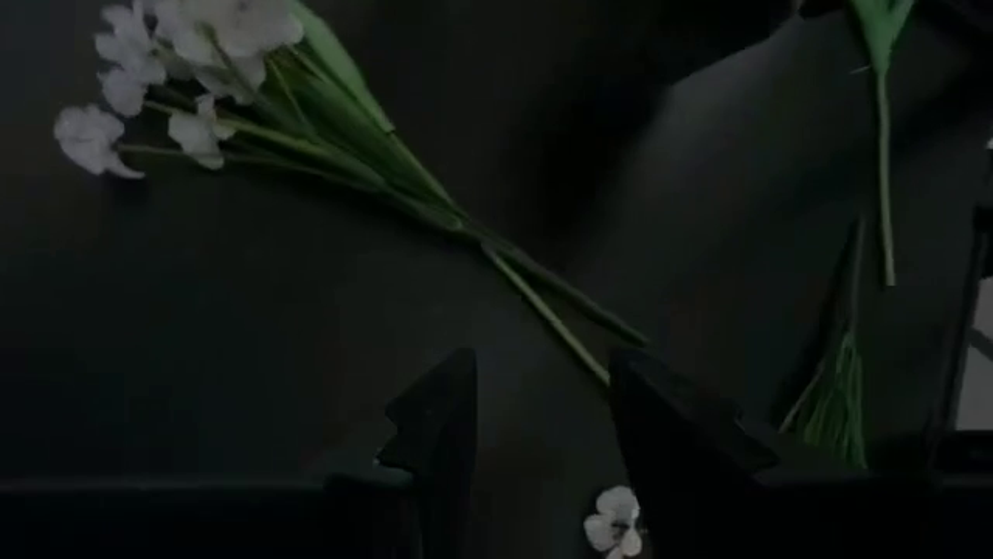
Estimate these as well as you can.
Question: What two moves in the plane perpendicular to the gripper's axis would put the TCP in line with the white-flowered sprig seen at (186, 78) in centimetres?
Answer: 17.2 cm to the left and 6.7 cm up should do it.

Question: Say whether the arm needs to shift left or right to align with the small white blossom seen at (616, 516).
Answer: right

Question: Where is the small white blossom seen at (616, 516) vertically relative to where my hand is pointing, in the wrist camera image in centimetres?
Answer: It's 12.9 cm down.

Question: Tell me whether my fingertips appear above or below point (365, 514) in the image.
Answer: The fingertips appear above point (365, 514) in the image.

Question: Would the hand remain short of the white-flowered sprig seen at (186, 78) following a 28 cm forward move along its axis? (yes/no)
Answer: No

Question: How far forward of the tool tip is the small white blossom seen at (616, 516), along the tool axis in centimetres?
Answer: 8.9 cm or so.

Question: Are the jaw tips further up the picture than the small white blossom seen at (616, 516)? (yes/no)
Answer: Yes.

